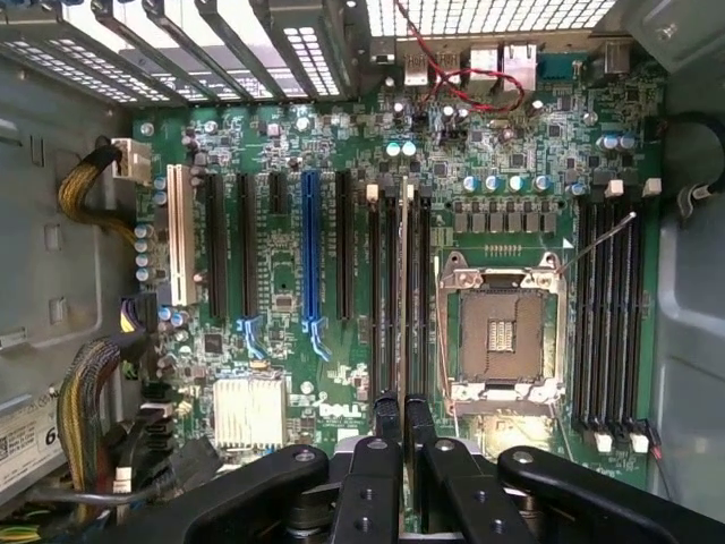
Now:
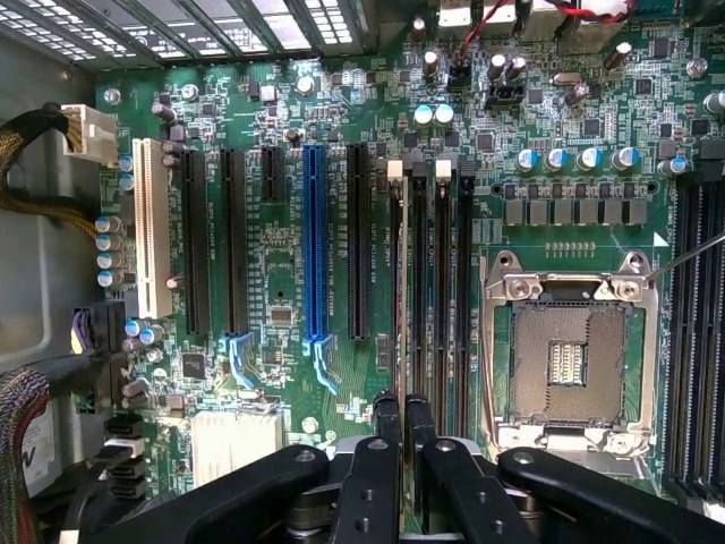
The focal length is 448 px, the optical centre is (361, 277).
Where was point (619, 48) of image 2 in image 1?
[534, 104]
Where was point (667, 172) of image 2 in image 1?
[571, 194]
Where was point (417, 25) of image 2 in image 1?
[388, 83]
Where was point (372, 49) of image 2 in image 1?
[354, 97]
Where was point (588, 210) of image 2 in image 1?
[515, 221]
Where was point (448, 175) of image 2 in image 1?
[411, 195]
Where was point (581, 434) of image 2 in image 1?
[512, 388]
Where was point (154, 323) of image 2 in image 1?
[181, 310]
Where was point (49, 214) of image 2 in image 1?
[100, 224]
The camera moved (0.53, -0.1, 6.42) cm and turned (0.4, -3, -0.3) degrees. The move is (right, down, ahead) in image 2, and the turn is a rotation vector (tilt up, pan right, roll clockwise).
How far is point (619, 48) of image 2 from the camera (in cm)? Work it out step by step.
Same point in image 1: (534, 104)
Lens distortion: small
Corrected for the turn = (534, 104) rotated by (-0.4, 3, 0.3) degrees = (562, 105)
Disparity in x = 562 − 619 = -57 px
Pixels from centre = 562 − 361 = 201 px
Depth = (focal length × move right − pixels from centre × move ahead) ÷ disparity = (448 × 0.53 − 201 × 6.42) ÷ (-57) = (237.44 − 1290.42) ÷ (-57) = -1052.98 ÷ (-57) = 18.5 cm
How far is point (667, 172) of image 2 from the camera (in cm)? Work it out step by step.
Same point in image 1: (571, 194)
Lens distortion: small
Corrected for the turn = (571, 194) rotated by (-0.4, 3, 0.3) degrees = (601, 196)
Disparity in x = 601 − 667 = -66 px
Pixels from centre = 601 − 361 = 240 px
Depth = (focal length × move right − pixels from centre × move ahead) ÷ disparity = (448 × 0.53 − 240 × 6.42) ÷ (-66) = (237.44 − 1540.8) ÷ (-66) = -1303.36 ÷ (-66) = 19.7 cm
